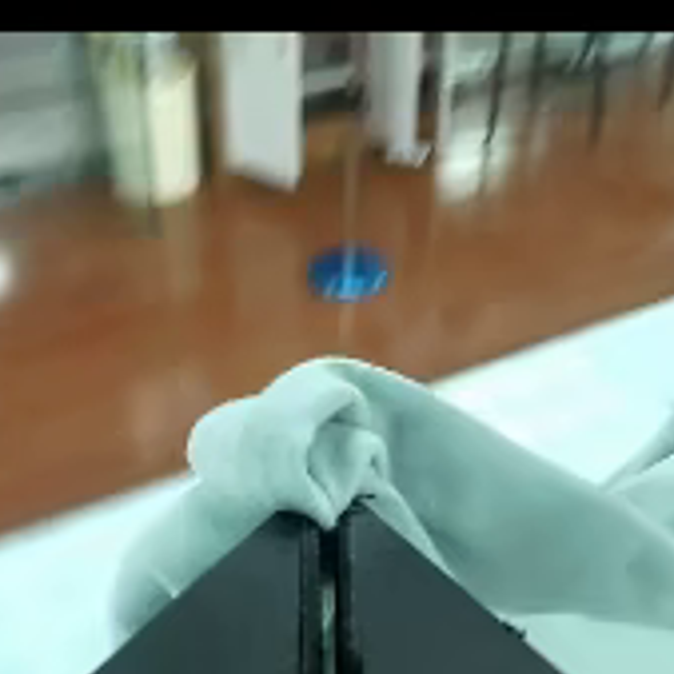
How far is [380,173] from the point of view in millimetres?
2683

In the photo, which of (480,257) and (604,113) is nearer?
(480,257)

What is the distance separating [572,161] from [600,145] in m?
0.149

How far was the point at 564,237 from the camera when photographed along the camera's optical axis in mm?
2464

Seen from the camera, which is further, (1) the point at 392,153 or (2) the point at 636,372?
(1) the point at 392,153

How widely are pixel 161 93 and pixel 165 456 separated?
0.922 meters

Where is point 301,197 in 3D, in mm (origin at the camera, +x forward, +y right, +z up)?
(2518, -93, 363)

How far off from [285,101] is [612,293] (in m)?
0.919

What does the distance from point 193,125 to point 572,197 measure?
103.8cm

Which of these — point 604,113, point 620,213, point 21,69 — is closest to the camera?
point 21,69

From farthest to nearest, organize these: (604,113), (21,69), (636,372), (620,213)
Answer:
1. (604,113)
2. (620,213)
3. (21,69)
4. (636,372)

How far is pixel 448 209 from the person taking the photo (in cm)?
254.5

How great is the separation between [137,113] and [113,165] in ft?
0.601

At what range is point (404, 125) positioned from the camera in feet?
8.855

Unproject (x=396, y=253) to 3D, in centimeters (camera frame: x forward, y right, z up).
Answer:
(235.8, 14.6, 20.5)

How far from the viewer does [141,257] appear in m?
2.237

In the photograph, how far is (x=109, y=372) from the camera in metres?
1.911

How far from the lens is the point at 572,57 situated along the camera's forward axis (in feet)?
10.218

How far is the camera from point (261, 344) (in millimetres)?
2024

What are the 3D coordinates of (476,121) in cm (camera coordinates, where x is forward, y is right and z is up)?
(299.1, 43.1, 66.5)

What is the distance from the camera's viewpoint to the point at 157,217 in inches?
93.85

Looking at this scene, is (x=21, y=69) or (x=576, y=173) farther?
(x=576, y=173)

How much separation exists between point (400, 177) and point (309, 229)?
405 mm
